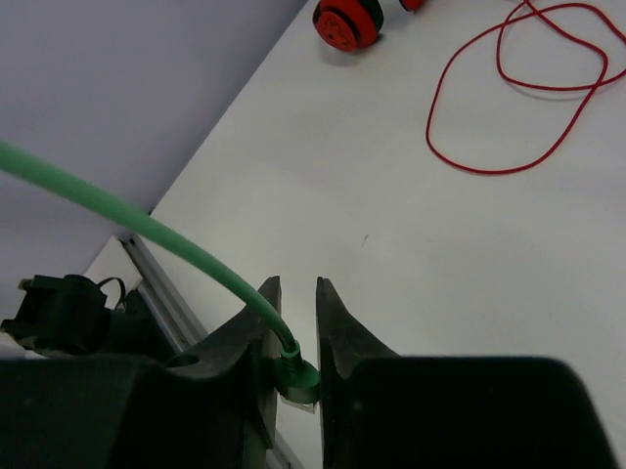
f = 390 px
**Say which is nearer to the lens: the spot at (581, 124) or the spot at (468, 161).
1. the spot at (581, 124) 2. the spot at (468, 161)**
1

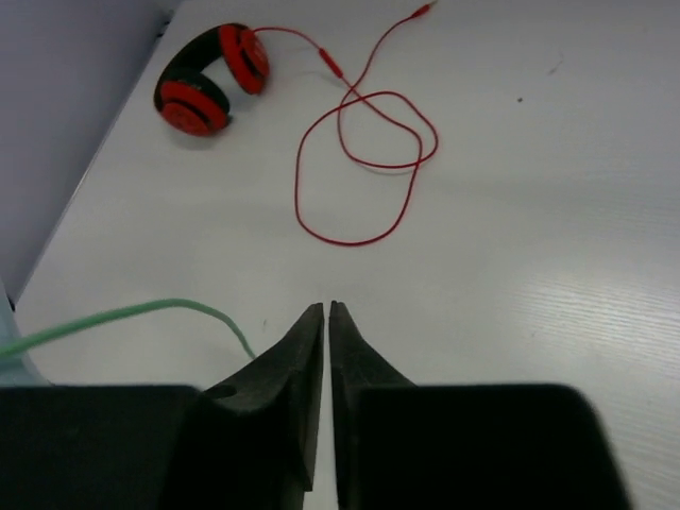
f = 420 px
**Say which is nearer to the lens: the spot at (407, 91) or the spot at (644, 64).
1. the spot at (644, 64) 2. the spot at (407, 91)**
1

